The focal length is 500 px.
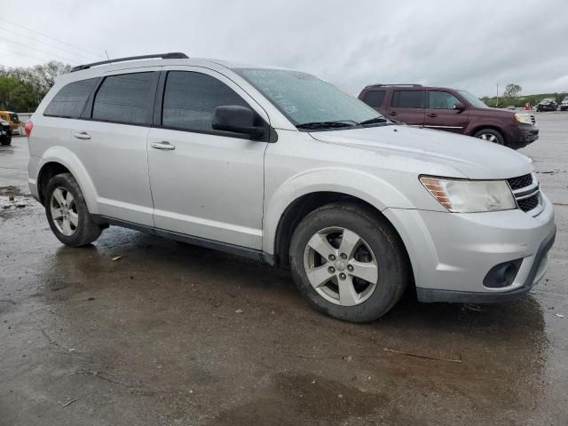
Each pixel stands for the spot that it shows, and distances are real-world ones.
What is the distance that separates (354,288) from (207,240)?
1269 millimetres

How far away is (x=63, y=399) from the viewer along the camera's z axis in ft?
8.32

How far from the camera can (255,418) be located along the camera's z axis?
2.38 metres

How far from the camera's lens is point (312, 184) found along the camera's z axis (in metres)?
3.29

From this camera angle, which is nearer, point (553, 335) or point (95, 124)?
point (553, 335)

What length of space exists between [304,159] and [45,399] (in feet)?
6.73

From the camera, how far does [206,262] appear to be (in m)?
4.71

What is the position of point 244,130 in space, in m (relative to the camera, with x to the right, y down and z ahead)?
(-0.27, -0.58, 3.46)

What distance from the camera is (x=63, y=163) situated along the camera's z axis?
4840 millimetres

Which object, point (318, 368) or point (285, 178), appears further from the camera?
point (285, 178)

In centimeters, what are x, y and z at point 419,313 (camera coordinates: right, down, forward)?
(96, 72, 354)

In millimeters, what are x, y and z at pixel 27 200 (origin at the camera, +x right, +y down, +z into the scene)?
(-4043, -203, 7867)

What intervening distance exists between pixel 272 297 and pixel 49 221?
2805mm

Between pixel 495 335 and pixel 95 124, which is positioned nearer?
pixel 495 335

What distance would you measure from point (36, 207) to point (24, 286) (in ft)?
11.5

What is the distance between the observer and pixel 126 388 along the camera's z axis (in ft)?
8.63

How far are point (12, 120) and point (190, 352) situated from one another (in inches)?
1360

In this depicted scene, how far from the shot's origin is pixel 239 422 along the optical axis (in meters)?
2.35

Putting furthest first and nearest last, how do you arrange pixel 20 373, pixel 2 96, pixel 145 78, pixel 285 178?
pixel 2 96 > pixel 145 78 > pixel 285 178 > pixel 20 373

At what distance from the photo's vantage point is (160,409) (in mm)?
2453

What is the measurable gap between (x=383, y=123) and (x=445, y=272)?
1.66 m

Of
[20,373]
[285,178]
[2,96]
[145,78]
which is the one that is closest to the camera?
[20,373]

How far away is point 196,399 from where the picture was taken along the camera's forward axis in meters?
2.53
